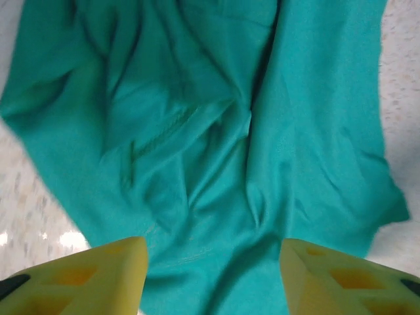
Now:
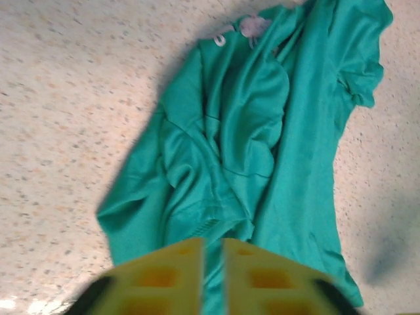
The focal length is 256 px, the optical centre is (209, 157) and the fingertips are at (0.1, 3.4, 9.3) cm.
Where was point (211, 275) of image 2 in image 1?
[196, 190]
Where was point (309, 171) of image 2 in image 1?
[342, 21]
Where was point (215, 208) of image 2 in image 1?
[182, 86]
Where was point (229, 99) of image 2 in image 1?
out of view
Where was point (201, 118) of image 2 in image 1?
out of view
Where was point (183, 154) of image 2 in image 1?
out of view
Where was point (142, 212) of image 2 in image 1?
[67, 99]
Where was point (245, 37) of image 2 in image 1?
out of view
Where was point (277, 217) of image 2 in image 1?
[289, 101]
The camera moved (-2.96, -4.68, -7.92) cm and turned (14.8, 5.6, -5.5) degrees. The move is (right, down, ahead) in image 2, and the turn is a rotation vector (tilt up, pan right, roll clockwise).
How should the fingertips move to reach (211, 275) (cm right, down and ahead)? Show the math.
Same point in image 1: (196, 190)
Lens distortion: small
With the camera's turn undone = (196, 190) rotated by (-14.8, -5.6, 5.5) degrees = (162, 259)
Disparity in x = 162 - 211 = -49 px
Pixels from centre = 162 - 209 = -47 px
Depth = (focal length * move right - pixels from centre * move ahead) / disparity = (256 * (-2.96) - (-47) * (-7.92)) / (-49) = (-757.76 - 372.24) / (-49) = -1130 / (-49) = 23.1 cm
Right of the camera = (x - centre x) * depth / focal length = (211 - 209) * 23.1 / 256 = 0.2 cm
Down from the camera = (y - centre y) * depth / focal length = (275 - 157) * 23.1 / 256 = 10.6 cm
From the fingertips = (right, down, depth) - fingertips = (0.2, 10.6, 23.1) - (0.1, 3.4, 9.3) = (0.1, 7.2, 13.8) cm
If I closed now, would that point be between the fingertips? no
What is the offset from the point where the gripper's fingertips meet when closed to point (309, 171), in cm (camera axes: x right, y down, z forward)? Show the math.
Same point in image 1: (342, 21)
Lens distortion: small
With the camera's turn undone = (342, 21) rotated by (-14.8, -5.6, 5.5) degrees = (310, 111)
Disparity in y = 111 - 171 = -60 px
Pixels from centre = 111 - 157 = -46 px
Depth = (focal length * move down - pixels from centre * move ahead) / disparity = (256 * (-4.68) - (-46) * (-7.92)) / (-60) = (-1198.08 - 364.32) / (-60) = -1562.4 / (-60) = 26.0 cm
Right of the camera = (x - centre x) * depth / focal length = (309 - 209) * 26.0 / 256 = 10.2 cm
Down from the camera = (y - centre y) * depth / focal length = (171 - 157) * 26.0 / 256 = 1.4 cm
From the fingertips = (right, down, depth) - fingertips = (10.2, 1.4, 26.0) - (0.1, 3.4, 9.3) = (10.1, -2.0, 16.7) cm
If I closed now, would that point be between the fingertips? no
